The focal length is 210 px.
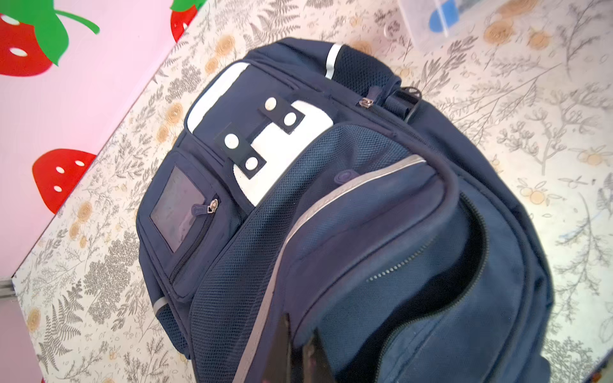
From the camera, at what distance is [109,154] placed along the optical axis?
1.415ft

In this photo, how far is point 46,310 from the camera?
411mm

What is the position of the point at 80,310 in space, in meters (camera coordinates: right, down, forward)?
(-0.391, 0.182, 0.384)

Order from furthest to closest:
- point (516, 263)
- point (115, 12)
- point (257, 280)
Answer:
1. point (115, 12)
2. point (257, 280)
3. point (516, 263)

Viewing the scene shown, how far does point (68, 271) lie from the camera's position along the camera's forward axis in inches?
16.17

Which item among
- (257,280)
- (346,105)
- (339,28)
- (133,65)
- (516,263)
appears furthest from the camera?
(133,65)

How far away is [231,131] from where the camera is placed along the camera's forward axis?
0.24 metres

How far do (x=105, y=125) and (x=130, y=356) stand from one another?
16.46 inches

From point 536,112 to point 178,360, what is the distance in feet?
1.72

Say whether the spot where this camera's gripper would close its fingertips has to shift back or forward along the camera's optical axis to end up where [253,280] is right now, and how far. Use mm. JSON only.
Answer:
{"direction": "forward", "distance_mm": 92}

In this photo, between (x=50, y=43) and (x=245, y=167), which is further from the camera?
(x=50, y=43)

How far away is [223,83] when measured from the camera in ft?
0.93

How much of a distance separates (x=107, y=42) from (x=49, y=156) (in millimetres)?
235

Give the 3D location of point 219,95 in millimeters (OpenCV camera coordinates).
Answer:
(-102, -129, 280)

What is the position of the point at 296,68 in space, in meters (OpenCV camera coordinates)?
(-0.001, -0.150, 0.259)

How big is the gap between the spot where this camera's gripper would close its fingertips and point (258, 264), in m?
0.10

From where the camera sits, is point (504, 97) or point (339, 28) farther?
point (339, 28)

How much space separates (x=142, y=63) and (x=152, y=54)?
0.03m

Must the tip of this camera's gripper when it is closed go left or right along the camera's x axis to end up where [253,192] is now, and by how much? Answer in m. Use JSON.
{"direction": "left", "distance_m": 0.043}

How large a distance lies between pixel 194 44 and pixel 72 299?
500mm

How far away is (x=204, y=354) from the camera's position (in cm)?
18.3

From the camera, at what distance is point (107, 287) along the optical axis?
0.37m

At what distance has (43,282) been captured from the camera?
427mm

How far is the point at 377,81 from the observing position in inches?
8.91

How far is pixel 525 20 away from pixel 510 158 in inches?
6.06

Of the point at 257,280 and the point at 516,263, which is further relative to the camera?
the point at 257,280

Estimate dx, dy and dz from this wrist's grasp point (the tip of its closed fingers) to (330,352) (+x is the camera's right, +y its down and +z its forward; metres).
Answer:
(0.023, 0.044, 0.050)
